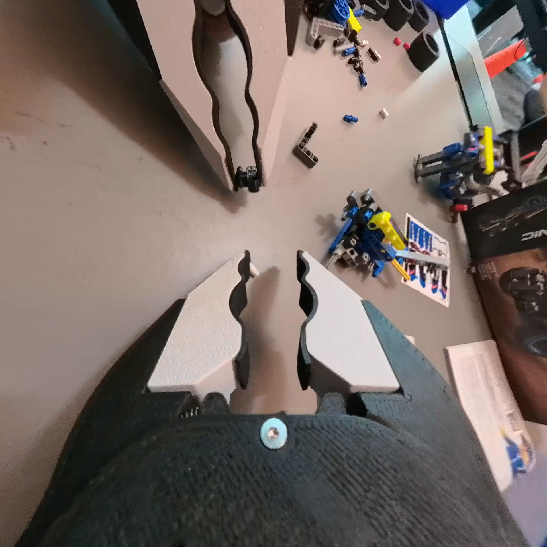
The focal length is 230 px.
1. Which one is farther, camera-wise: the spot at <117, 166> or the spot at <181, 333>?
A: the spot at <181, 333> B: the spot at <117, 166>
B
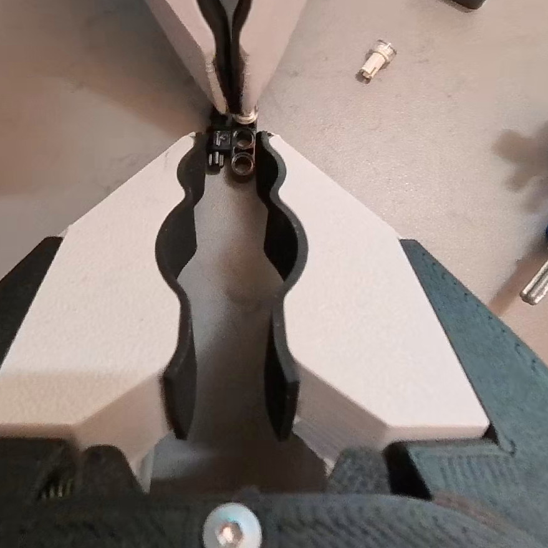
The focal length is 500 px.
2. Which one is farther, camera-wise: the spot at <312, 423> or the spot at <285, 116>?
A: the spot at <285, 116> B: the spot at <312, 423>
A
